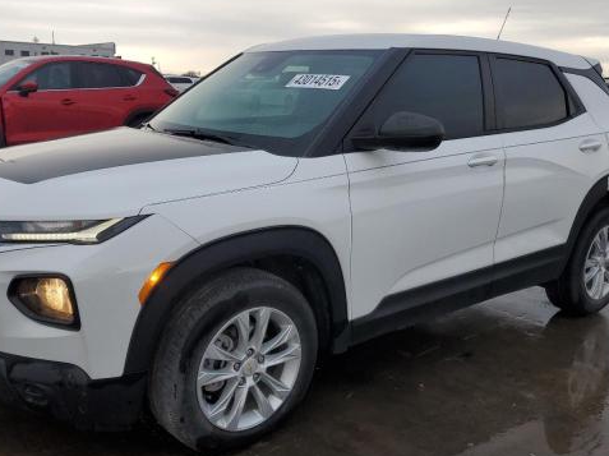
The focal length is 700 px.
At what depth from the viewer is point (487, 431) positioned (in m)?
3.23

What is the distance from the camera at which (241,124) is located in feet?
11.4

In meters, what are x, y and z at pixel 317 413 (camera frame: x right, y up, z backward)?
(0.06, -0.90, -3.34)

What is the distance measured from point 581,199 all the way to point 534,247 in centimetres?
54

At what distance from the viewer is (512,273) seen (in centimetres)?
405

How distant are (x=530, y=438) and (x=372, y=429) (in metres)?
0.72

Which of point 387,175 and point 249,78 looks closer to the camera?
point 387,175

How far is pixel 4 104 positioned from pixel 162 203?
7.93 m

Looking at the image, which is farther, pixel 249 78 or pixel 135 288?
pixel 249 78

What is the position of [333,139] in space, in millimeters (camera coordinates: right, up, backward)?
(130, 391, -3111)

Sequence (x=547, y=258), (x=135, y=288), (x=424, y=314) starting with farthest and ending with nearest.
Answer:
(x=547, y=258) > (x=424, y=314) > (x=135, y=288)

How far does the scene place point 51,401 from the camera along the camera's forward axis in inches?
98.8

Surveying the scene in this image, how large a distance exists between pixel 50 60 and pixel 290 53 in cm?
707

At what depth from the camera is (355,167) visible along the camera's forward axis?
3.12 metres

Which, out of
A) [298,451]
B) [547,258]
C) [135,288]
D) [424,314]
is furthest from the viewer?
[547,258]

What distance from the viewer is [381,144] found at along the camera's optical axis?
310cm

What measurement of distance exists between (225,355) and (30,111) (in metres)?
7.94

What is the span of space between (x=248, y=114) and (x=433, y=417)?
5.79 feet

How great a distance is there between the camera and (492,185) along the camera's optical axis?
3.76m

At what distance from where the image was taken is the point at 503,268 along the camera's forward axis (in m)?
3.98

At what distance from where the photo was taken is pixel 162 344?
8.56 feet

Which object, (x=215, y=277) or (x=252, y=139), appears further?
(x=252, y=139)

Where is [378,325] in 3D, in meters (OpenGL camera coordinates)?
(0.36, -0.47, -3.36)
